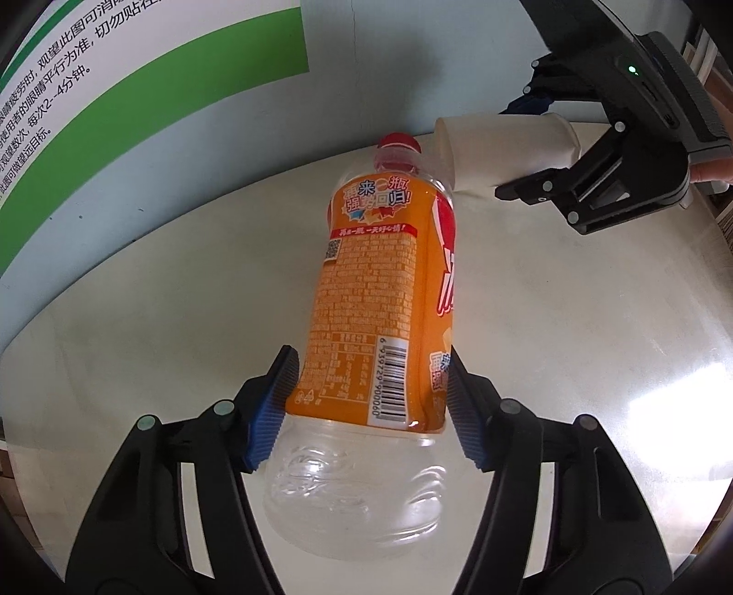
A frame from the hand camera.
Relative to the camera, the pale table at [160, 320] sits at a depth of 0.161 m.
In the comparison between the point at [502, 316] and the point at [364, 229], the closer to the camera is the point at [364, 229].
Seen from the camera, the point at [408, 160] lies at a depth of 0.125 m.
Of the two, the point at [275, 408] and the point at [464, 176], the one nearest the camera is the point at [275, 408].
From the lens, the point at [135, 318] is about 0.161 m away.
